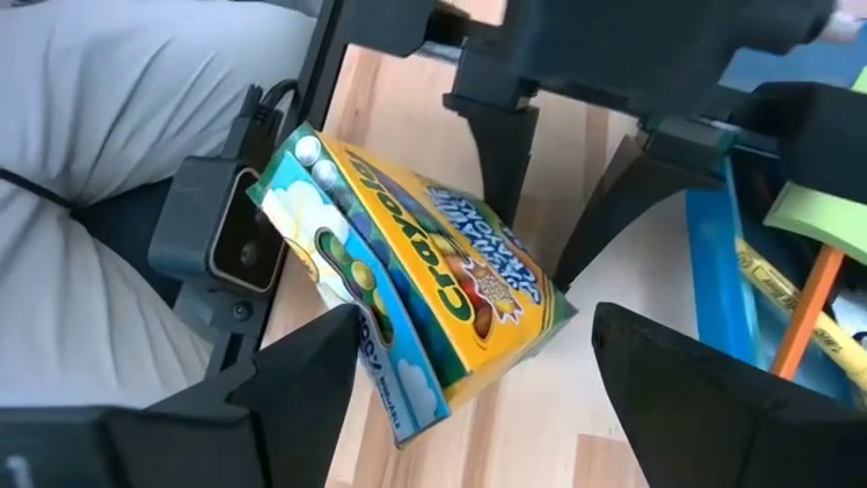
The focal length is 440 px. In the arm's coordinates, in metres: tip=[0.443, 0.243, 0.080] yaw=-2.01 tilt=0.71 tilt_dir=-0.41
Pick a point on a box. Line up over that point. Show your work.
Box: at (411, 252)
Where the gripper would land: (481, 320)
Error right in the picture ≈ -0.017 m
Error up in the picture ≈ 0.015 m
Picture right, in the arm's axes = (cos(yaw), sin(yaw)) = (cos(-2.01), sin(-2.01)) = (-0.425, -0.905)
Picture up, in the arm's axes = (-sin(yaw), cos(yaw)) = (0.905, -0.425)
Move = error right × picture right + error up × picture up = -0.017 × (-0.425, -0.905) + 0.015 × (0.905, -0.425) = (0.021, 0.009) m
New position = tip + move = (0.443, 0.243) + (0.021, 0.009) = (0.464, 0.252) m
Distance to move = √(0.021² + 0.009²) = 0.023 m
Lined up before moving (within 0.02 m)? 0.023 ≥ 0.02, so no
